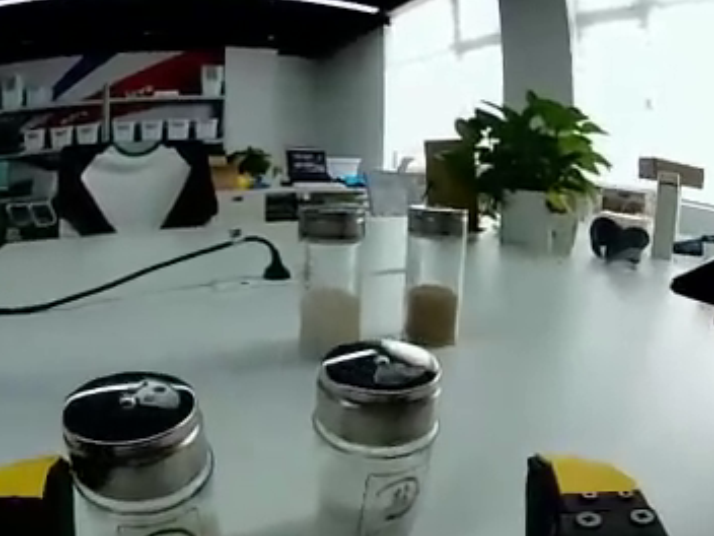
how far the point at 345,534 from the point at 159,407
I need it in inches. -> 3.6 inches
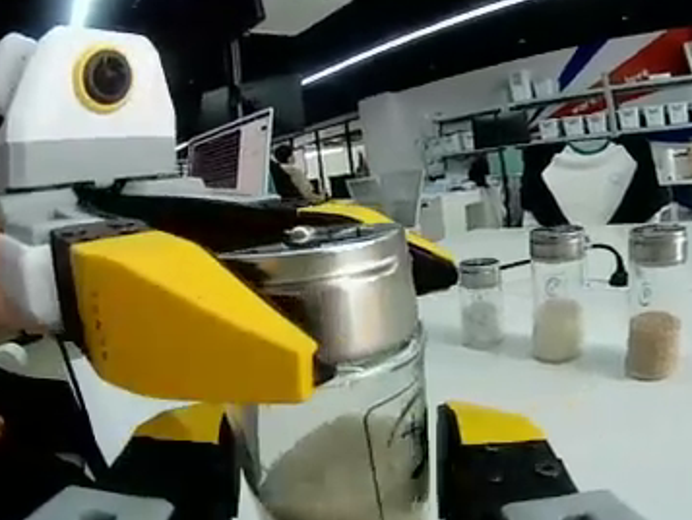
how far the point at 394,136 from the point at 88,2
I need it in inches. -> 172.2 inches
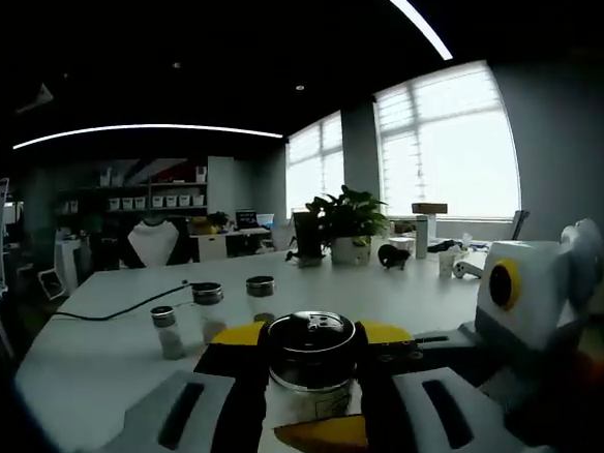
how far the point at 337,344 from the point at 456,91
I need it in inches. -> 106.2 inches
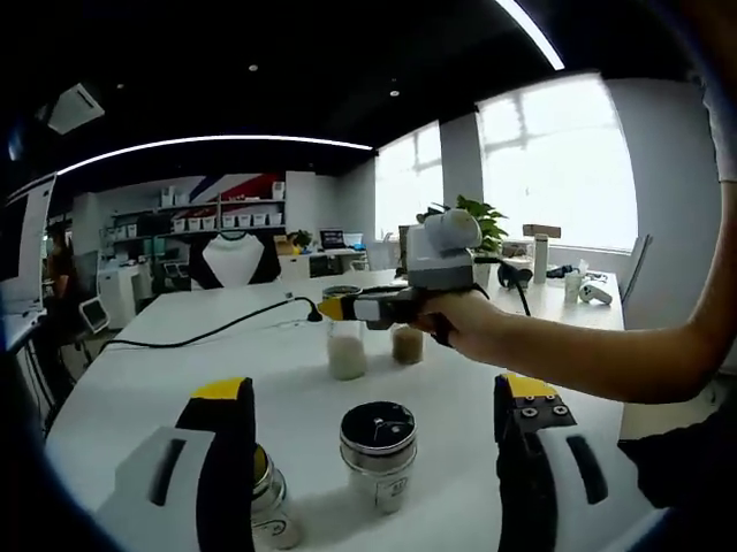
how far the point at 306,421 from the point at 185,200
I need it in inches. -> 207.9 inches
